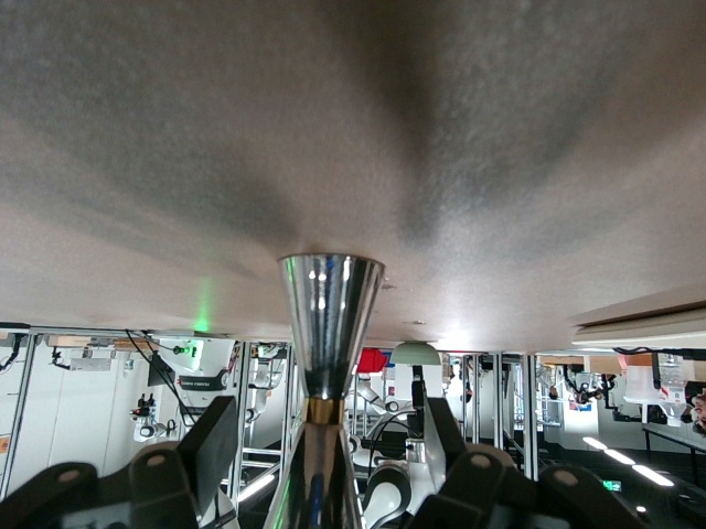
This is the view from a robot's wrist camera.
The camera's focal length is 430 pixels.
Give a pixel on the jigger, and its distance along the optical axis in centimetres. Answer: (329, 331), 15.1 centimeters
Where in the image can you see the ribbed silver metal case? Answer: I'd need a view that shows the ribbed silver metal case, and this one doesn't.
